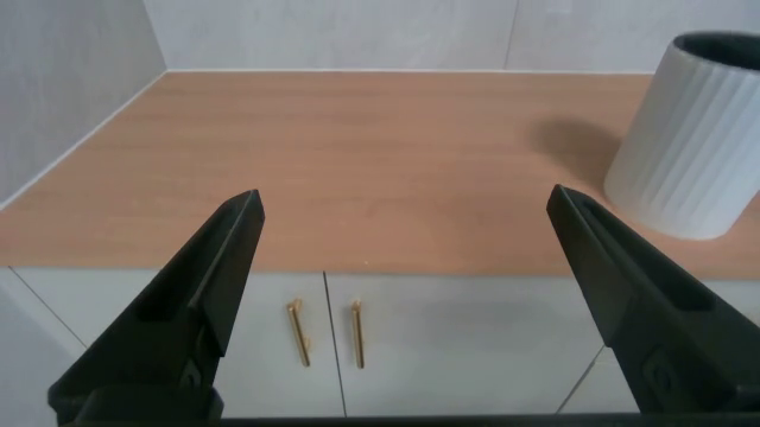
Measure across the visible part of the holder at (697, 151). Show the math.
Real size ~ 23.9 cm
Opposite edges: (659, 231), (753, 34)
Size in pixels = sqrt((753 - 659)**2 + (231 - 34)**2) = 218 px
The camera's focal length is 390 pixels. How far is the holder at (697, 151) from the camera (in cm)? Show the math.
Distance = focal length * real size / size in pixels = 390 * 23.9 / 218 = 42.8 cm
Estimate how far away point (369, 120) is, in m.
0.704
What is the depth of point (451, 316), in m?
0.515
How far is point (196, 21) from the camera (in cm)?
83.9
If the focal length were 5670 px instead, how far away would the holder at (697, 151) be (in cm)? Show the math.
Distance = focal length * real size / size in pixels = 5670 * 23.9 / 218 = 621.6 cm
